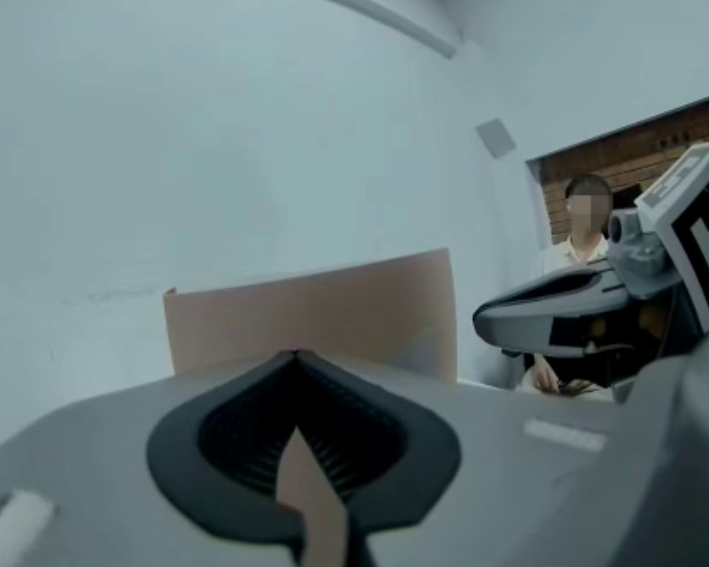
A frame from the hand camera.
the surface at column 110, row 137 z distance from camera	33.9 cm.
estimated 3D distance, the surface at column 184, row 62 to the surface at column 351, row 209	63.2 cm.
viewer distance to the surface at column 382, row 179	82.1 cm.
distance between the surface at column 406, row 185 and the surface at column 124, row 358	97.0 cm.
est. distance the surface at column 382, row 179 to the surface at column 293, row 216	36.5 cm.
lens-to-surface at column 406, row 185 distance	89.4 cm.
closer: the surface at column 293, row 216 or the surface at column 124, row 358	The surface at column 124, row 358.
